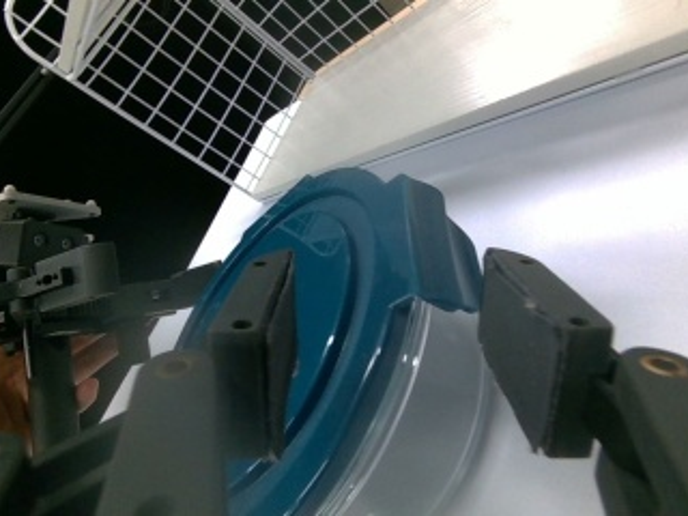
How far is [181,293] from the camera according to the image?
300 millimetres

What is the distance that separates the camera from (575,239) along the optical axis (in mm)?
164

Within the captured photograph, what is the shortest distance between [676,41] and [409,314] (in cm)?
14.3

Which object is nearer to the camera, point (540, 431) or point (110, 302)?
point (540, 431)

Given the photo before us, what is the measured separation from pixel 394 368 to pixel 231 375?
46mm

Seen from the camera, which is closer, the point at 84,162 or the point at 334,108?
the point at 334,108

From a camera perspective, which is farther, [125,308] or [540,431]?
[125,308]

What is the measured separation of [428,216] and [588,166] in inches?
3.38

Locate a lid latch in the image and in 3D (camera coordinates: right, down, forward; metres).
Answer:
(431, 252), at (0.020, -0.001, 0.108)

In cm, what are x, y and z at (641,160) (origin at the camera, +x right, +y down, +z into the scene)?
(10.3, -3.4, 15.9)

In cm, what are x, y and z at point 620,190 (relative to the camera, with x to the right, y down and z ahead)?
(9.6, -2.3, 16.0)

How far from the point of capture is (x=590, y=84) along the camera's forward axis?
190mm

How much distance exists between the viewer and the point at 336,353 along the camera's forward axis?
119mm

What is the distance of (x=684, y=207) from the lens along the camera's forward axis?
5.52 inches

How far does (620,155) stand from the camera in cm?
16.7

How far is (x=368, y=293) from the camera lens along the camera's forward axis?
12.3 centimetres

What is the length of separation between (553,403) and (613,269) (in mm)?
95

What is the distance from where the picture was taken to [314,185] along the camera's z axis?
0.188 m
